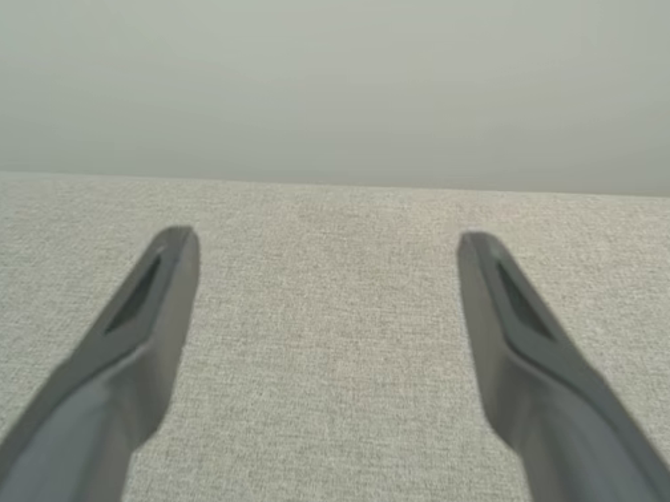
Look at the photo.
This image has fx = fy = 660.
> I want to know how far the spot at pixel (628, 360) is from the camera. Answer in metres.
0.328
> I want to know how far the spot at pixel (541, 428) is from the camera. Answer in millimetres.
78
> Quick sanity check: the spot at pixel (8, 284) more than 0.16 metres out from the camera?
Yep
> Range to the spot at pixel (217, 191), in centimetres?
46.9
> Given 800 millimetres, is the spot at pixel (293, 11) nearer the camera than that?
Yep
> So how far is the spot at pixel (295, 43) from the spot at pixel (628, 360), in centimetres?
42.8
